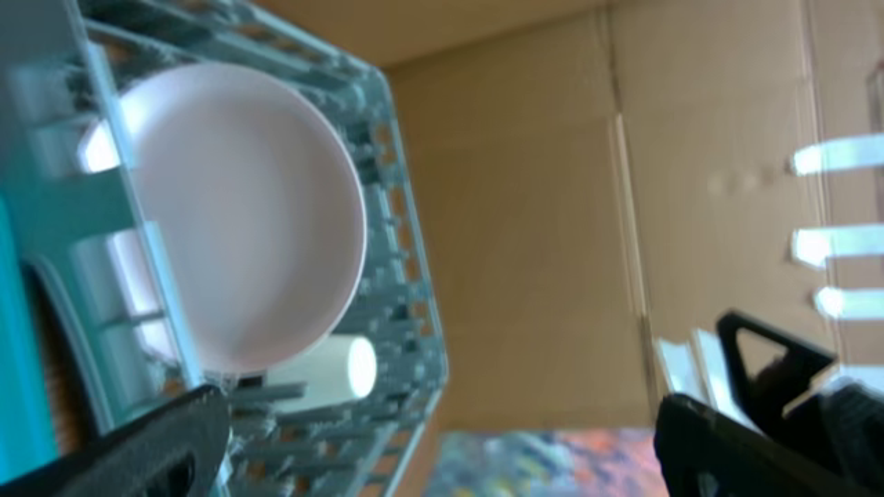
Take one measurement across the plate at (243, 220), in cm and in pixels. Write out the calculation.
Real size: about 17.8 cm
Edge pixels: (198, 64), (309, 346)
Apparent size = sqrt((309 - 198)^2 + (346 - 64)^2) = 303 px
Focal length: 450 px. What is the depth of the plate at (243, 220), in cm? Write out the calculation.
Distance = focal length * real size / apparent size = 450 * 17.8 / 303 = 26.4 cm
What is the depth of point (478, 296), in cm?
88.3
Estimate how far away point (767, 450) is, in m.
0.07
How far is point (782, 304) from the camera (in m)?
0.76
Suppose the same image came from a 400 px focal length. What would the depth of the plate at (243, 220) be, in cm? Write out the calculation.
Distance = focal length * real size / apparent size = 400 * 17.8 / 303 = 23.5 cm
